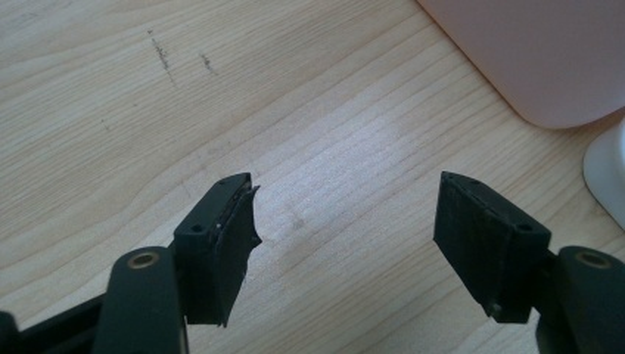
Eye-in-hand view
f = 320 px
point-to-point distance the white tray seen at 608,177–the pink box seen at 546,59 (millimeters):
57
point-to-point distance pixel 310,337–pixel 53,129 (millimeters):
172
point-to-point distance pixel 435,73–pixel 266,61 (millimeters):
90
point-to-point distance pixel 260,160–pixel 159,49 (millimeters):
90
the pink box seen at 546,59 distance from lens (millimeters):
129
pixel 159,49 behind the white tray seen at 608,177 (depth) (millimeters):
46
depth reading for pixel 260,160 (millimeters):
160
estimated depth of pixel 310,337 (millimeters):
139
